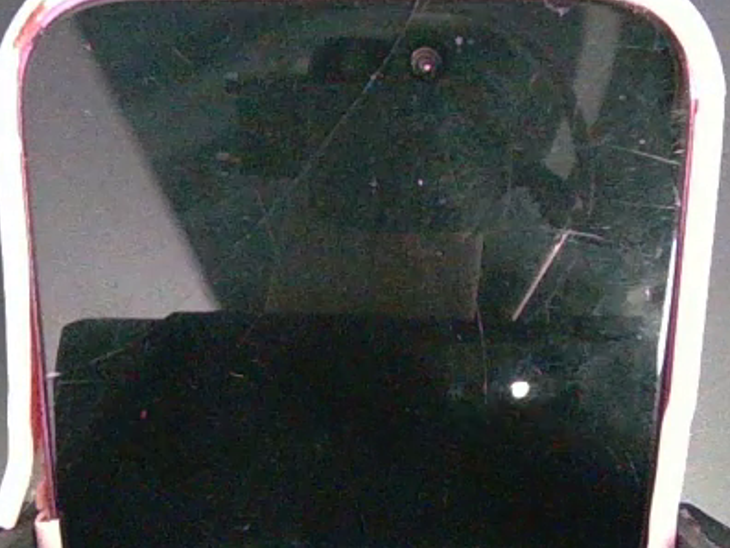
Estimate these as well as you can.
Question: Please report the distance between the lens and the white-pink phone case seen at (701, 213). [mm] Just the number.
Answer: 79

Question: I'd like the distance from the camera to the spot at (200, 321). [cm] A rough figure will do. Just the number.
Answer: 8

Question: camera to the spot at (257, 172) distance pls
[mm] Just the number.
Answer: 77

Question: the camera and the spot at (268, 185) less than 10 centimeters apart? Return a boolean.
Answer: true

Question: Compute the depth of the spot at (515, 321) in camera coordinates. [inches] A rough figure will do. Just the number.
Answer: 3

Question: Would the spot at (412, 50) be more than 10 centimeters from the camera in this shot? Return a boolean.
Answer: false

